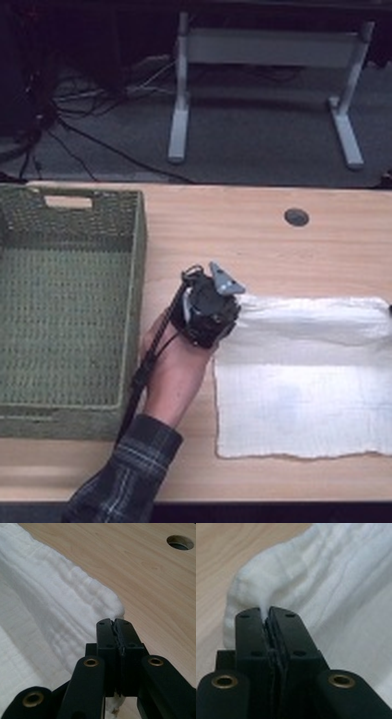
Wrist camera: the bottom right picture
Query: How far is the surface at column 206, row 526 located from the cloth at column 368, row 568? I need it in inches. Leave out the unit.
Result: 6.4
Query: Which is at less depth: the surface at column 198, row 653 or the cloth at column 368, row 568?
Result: cloth at column 368, row 568
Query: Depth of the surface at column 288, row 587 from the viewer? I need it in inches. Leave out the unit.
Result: 5.1
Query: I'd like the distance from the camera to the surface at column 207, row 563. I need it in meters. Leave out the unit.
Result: 0.237
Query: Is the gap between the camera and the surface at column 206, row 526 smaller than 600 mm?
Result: Yes.
